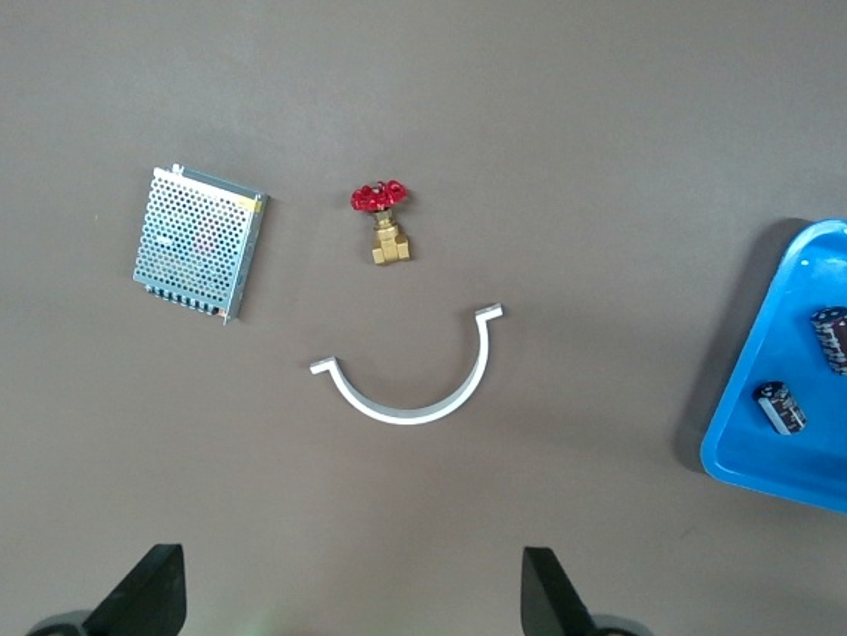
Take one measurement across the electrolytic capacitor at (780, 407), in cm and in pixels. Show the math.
Physical size ≈ 5.6 cm
Edges: (765, 384), (797, 432)
Apparent size = sqrt((797 - 765)^2 + (432 - 384)^2) = 58 px
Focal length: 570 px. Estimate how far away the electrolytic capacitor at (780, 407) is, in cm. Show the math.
Depth = focal length * physical size / apparent size = 570 * 5.6 / 58 = 55.0 cm
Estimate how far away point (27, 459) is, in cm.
65.4
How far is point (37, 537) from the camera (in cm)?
68.0
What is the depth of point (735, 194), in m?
0.53
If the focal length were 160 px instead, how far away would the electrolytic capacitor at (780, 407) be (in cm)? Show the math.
Depth = focal length * physical size / apparent size = 160 * 5.6 / 58 = 15.4 cm
